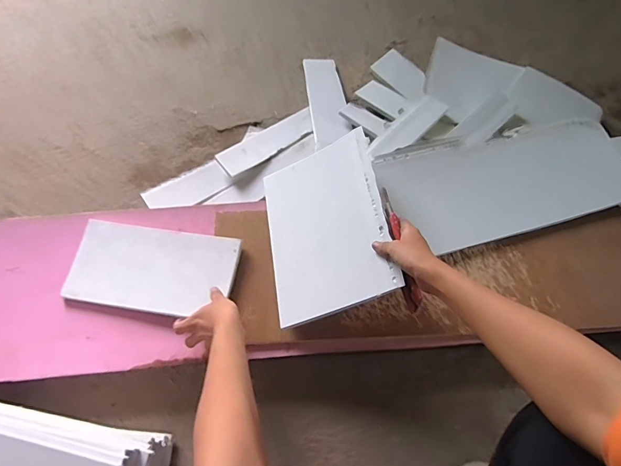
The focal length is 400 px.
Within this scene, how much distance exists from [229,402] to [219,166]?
1.693ft

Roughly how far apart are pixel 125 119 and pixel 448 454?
877 mm

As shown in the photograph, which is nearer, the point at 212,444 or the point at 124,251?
the point at 212,444

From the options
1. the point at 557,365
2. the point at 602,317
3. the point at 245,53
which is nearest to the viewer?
the point at 557,365

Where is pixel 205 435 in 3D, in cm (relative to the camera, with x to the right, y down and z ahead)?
(-8.2, 16.0, 32.3)

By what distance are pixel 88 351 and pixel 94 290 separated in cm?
9.3

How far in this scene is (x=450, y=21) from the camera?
0.95 m

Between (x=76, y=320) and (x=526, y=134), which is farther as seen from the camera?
(x=526, y=134)

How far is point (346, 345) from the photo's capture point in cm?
62.2

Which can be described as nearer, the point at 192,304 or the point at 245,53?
the point at 192,304

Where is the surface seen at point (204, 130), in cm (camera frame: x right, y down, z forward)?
(-21.8, -21.1, 84.9)

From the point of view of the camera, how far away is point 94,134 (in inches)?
34.06

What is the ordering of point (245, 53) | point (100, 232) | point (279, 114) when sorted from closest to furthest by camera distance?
point (100, 232) < point (279, 114) < point (245, 53)

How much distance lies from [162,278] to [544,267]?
0.61 m

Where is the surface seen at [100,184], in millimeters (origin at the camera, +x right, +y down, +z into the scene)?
(-410, -96, 816)

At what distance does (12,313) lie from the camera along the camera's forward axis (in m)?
0.66

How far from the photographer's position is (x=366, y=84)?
0.85 meters

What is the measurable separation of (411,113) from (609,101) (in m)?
0.47

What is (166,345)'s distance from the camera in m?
0.63

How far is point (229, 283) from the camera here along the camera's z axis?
0.63 meters

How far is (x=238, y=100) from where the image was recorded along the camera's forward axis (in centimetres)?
88.0

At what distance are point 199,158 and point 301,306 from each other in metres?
0.41

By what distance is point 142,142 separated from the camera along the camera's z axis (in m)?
0.85
